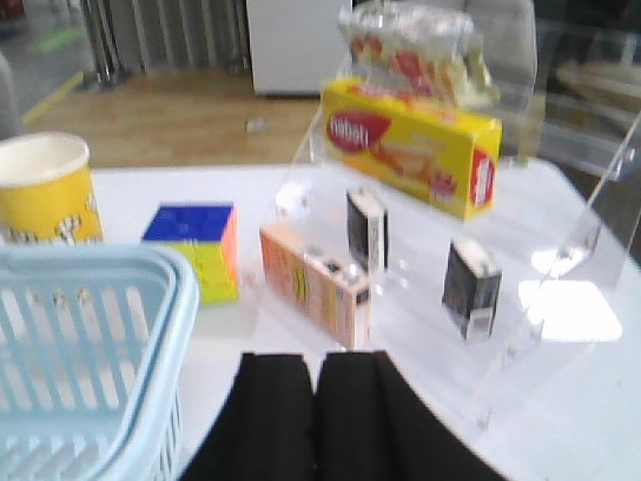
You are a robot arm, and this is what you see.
depth at the spot at pixel [632, 422] - 516 mm.
the spot at pixel [269, 366] depth - 104 mm.
the spot at pixel [206, 478] distance from viewpoint - 77 mm.
farther item, the spot at pixel [225, 169] vs the spot at pixel [352, 271] - The spot at pixel [225, 169].
